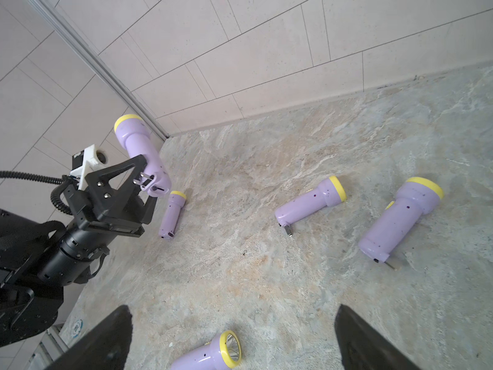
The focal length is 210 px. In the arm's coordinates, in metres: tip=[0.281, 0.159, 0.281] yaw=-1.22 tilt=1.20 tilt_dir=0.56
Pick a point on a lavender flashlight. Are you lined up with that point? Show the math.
Lavender flashlight: at (419, 195)
Where the gripper would land if lowered straight down: (327, 357)
Error right in the picture ≈ 0.170 m
Error up in the picture ≈ 0.160 m
Picture right, in the arm's axes = (cos(yaw), sin(yaw)) = (cos(-1.22), sin(-1.22)) = (0.344, -0.939)
Picture up, in the arm's axes = (-sin(yaw), cos(yaw)) = (0.939, 0.344)
Move = error right × picture right + error up × picture up = 0.170 × (0.344, -0.939) + 0.160 × (0.939, 0.344) = (0.209, -0.105) m
New position = tip + move = (0.281, 0.159) + (0.209, -0.105) = (0.490, 0.054) m
Length of the move = √(0.209² + (-0.105)²) = 0.234 m
Lined up (within 0.02 m)? 0.234 ≥ 0.02, so no
